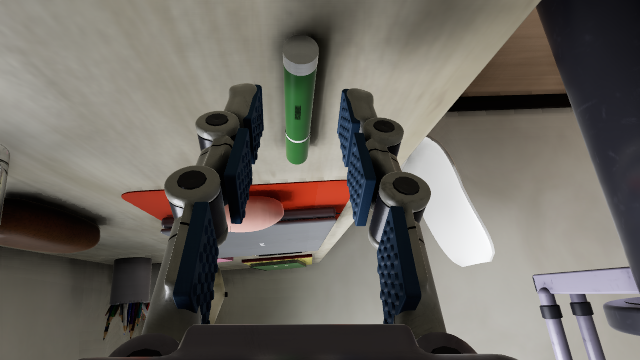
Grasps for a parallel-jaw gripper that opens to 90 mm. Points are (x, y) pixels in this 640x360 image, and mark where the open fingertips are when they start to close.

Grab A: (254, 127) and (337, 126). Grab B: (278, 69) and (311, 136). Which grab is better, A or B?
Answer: A

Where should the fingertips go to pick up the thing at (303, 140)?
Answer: [[266, 110], [327, 108]]

